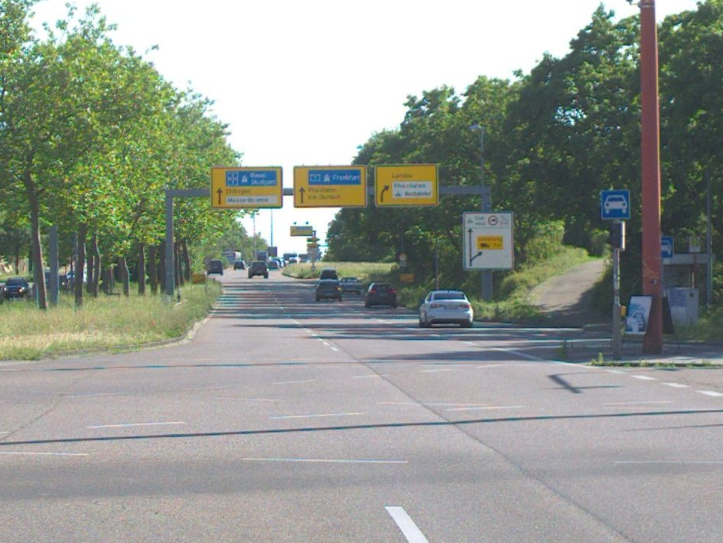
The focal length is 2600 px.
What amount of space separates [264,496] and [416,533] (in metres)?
2.85

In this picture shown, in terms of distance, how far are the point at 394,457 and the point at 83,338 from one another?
106 feet

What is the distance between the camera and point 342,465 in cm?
2207

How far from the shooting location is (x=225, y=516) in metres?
17.2

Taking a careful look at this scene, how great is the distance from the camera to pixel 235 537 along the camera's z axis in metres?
15.9

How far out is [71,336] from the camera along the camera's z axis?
5437cm

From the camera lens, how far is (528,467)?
859 inches

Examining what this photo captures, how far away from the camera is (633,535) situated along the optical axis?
53.3 feet

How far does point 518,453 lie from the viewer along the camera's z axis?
926 inches

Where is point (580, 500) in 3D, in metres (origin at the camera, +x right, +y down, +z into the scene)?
(1.56, 1.63, 18.65)

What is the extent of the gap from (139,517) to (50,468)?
4.27m

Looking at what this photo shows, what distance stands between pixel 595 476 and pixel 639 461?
1.58 metres

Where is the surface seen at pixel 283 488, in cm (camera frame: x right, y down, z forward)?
(-59, 163, 1966)

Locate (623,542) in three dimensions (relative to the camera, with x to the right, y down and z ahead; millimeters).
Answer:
(1584, 1627, 15762)

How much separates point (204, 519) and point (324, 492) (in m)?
2.33

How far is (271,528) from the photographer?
16.6 m

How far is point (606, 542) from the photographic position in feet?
51.6
